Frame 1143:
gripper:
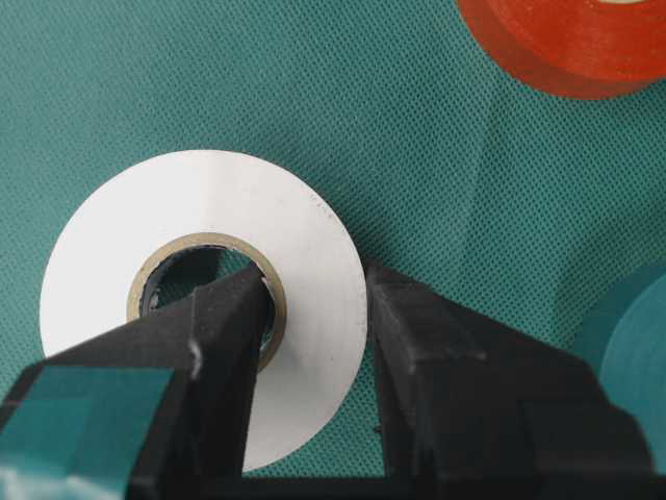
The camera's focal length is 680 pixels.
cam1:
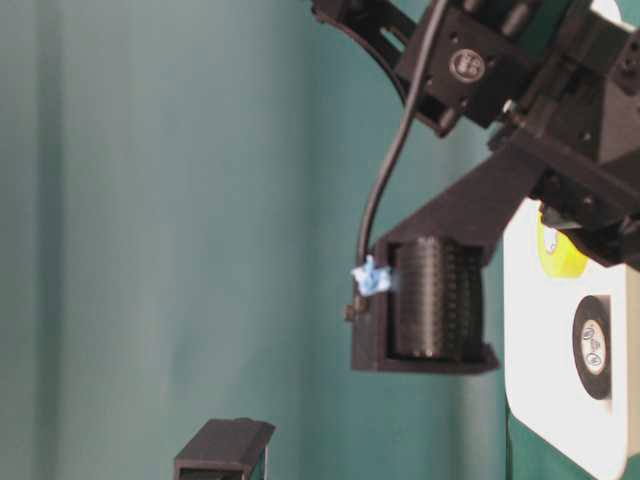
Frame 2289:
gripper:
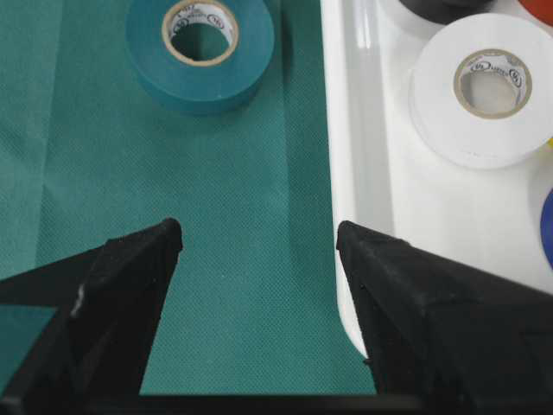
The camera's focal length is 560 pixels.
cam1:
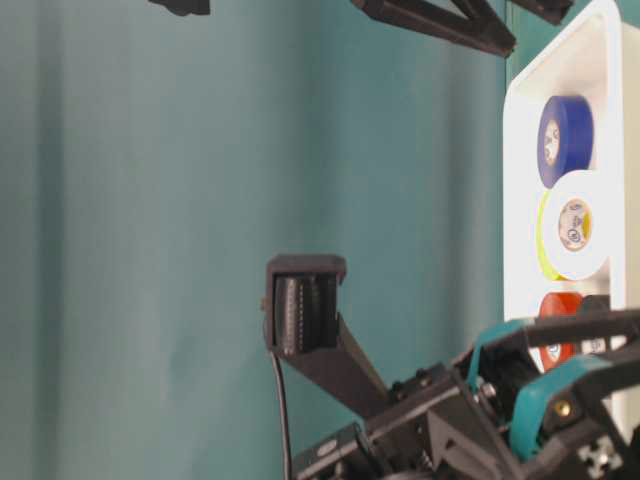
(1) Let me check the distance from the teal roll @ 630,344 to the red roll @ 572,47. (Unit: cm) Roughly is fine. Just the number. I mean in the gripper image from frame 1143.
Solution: 7
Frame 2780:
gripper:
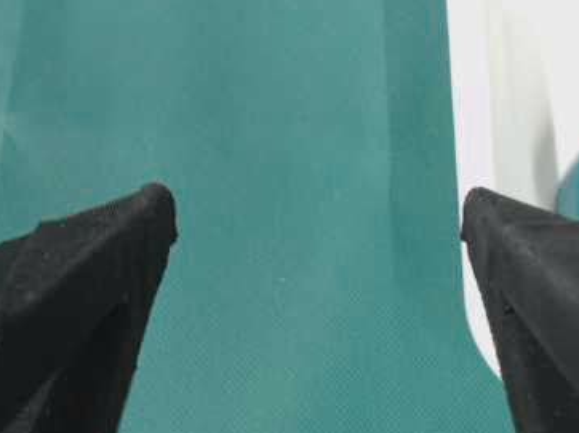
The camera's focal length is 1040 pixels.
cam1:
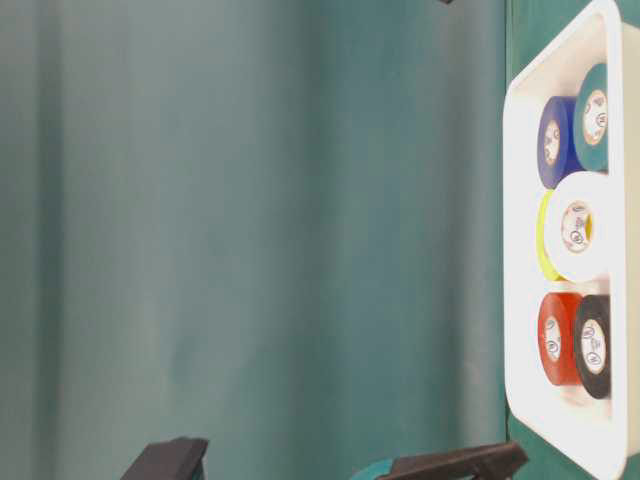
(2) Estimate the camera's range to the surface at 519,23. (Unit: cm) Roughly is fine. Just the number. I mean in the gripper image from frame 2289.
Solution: 27
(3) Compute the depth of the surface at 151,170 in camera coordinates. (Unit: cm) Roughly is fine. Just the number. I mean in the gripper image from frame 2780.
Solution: 32
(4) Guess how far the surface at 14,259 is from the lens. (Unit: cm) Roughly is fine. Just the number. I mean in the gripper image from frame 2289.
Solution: 25
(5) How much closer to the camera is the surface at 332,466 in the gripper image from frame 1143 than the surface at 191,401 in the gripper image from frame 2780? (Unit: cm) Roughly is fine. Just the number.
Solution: 12
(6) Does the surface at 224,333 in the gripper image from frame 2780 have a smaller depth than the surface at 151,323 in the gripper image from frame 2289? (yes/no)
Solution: no
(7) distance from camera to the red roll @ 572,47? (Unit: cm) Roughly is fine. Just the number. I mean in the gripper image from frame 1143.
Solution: 16
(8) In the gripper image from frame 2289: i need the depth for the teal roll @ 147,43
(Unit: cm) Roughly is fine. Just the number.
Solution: 27
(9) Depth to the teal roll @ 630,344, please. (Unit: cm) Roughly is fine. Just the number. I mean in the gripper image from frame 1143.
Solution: 16
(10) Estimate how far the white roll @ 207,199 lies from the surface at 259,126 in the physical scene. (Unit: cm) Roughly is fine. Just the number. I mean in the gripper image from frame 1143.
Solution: 3
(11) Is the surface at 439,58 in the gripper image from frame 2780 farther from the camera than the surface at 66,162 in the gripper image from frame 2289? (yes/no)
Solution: yes
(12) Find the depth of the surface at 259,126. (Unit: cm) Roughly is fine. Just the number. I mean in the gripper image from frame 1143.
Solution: 17
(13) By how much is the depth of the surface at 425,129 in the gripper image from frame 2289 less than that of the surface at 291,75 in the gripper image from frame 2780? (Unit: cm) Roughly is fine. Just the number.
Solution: 5
